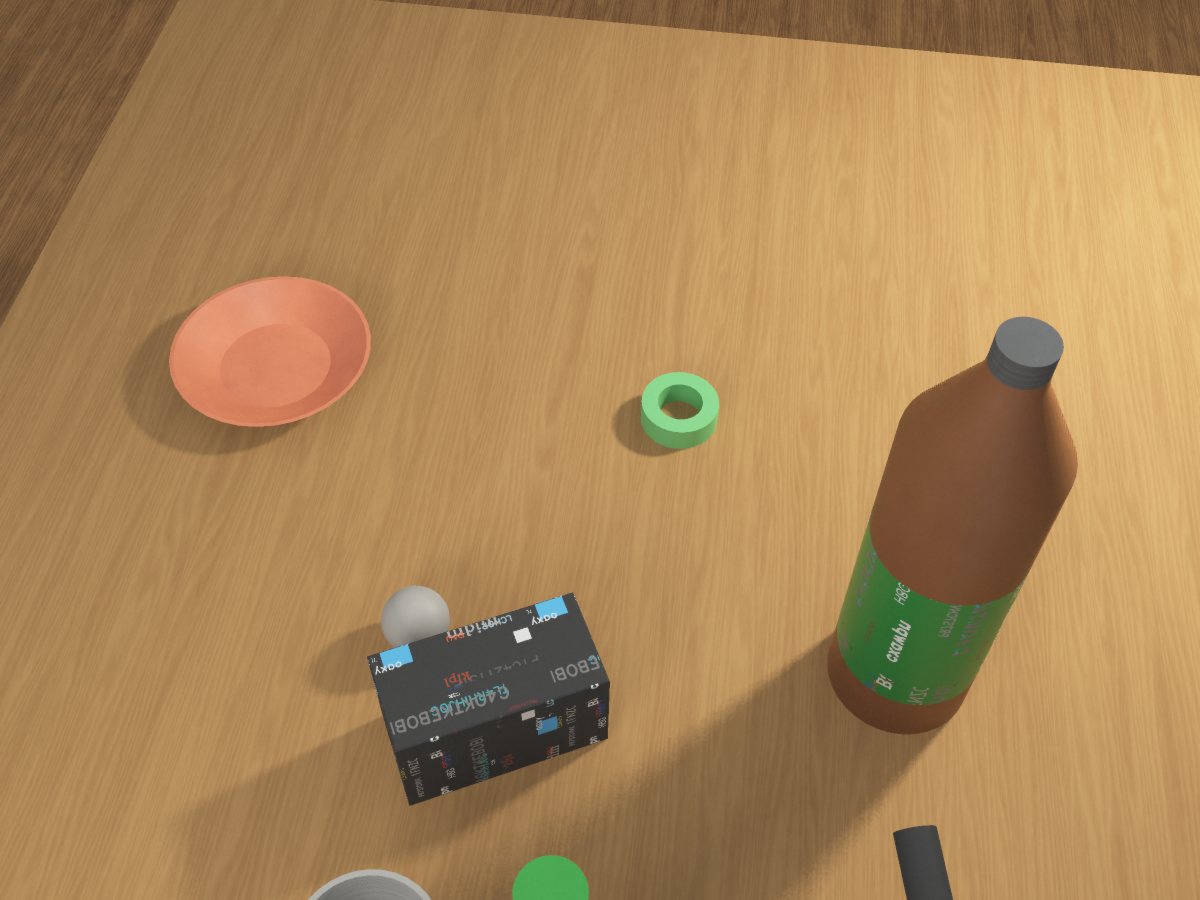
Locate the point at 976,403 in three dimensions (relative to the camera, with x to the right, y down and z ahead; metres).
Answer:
(0.173, -0.021, 0.616)

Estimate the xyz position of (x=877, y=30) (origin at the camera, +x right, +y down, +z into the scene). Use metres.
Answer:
(0.505, -0.763, 2.435)

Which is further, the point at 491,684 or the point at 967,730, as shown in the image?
the point at 967,730

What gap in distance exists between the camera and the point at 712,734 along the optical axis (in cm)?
81.6

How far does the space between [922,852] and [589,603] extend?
0.958ft

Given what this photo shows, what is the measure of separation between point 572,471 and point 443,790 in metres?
0.248

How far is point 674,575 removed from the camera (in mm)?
884

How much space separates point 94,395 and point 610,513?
1.269 ft

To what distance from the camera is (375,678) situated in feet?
2.463

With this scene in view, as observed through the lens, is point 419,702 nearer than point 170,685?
Yes

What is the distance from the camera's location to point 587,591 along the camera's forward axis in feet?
2.872

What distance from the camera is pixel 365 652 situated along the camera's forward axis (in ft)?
2.778

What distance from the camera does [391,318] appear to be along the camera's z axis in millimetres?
1018

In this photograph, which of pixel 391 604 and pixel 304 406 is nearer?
pixel 391 604

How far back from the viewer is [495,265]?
105.3 centimetres

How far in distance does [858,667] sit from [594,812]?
0.177 m

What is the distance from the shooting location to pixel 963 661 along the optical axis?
29.43 inches
